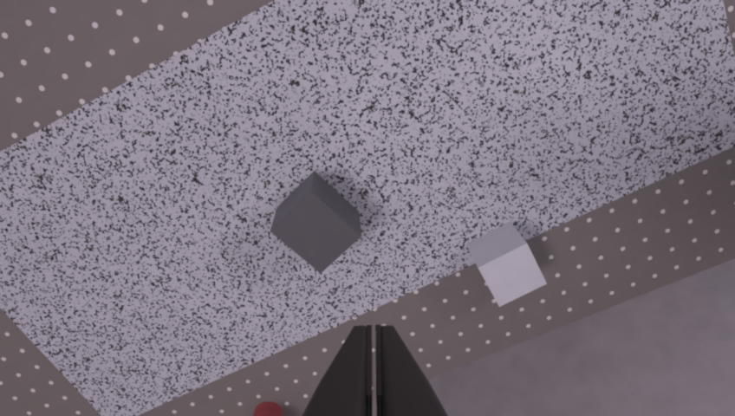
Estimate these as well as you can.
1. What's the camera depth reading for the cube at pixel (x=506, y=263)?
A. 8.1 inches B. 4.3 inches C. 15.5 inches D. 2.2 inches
C
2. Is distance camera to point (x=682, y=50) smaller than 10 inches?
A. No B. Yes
A
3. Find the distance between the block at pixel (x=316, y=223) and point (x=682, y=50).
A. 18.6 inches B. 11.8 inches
B
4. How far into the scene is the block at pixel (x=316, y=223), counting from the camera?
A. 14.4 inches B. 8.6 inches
A
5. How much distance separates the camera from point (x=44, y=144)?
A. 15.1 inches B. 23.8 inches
A
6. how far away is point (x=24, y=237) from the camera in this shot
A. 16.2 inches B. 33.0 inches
A
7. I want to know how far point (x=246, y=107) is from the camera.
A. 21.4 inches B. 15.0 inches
B
